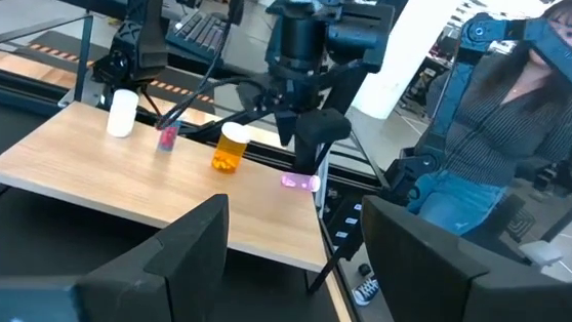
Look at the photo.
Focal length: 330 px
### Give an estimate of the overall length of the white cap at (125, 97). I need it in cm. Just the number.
6.3

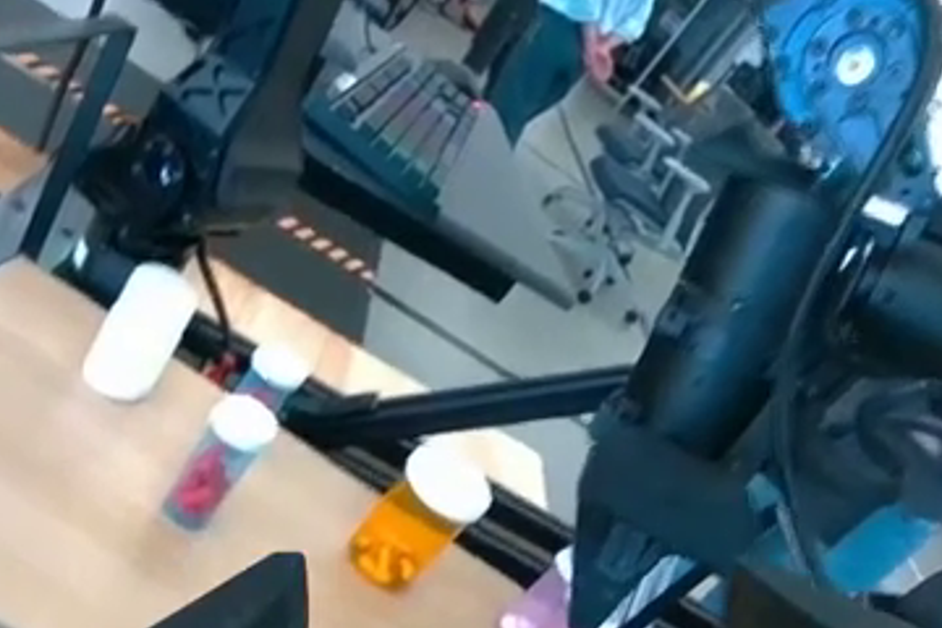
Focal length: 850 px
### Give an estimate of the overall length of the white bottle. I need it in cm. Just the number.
6.6

